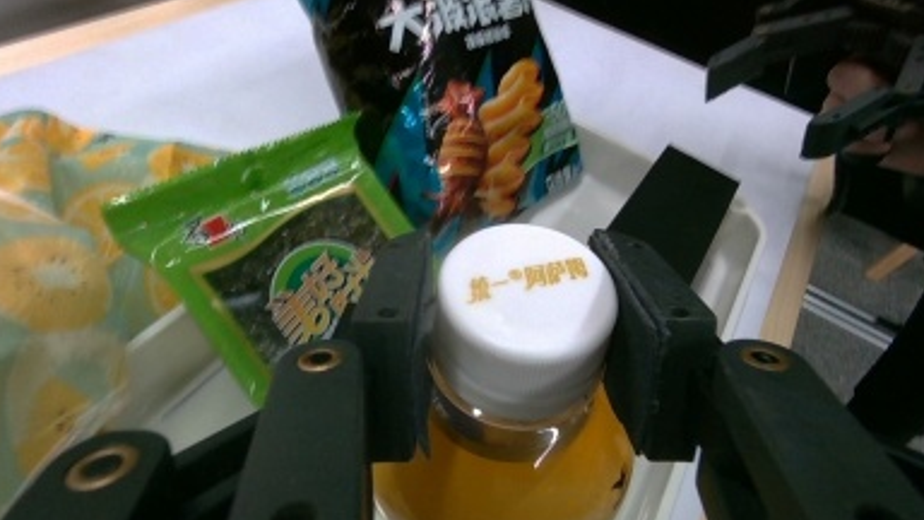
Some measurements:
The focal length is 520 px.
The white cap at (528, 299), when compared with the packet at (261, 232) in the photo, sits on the right.
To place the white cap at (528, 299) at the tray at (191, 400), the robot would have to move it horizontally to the left in the image.
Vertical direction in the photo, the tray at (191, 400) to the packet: up.
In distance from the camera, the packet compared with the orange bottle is farther.
